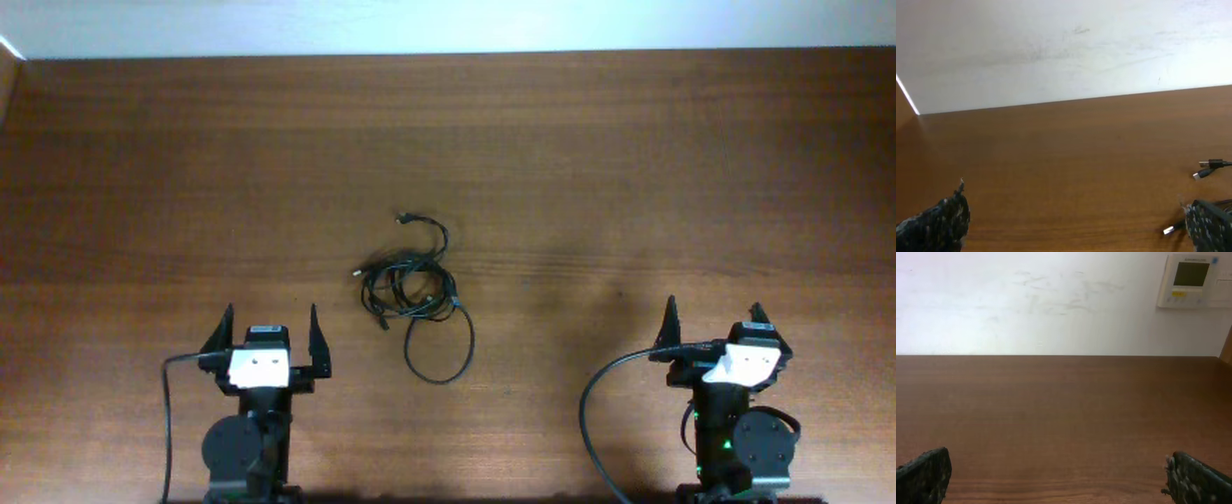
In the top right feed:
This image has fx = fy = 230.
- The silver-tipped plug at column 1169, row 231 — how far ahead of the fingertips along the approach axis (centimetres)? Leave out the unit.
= 11.2
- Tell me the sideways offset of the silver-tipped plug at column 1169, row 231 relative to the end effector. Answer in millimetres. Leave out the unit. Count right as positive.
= 98
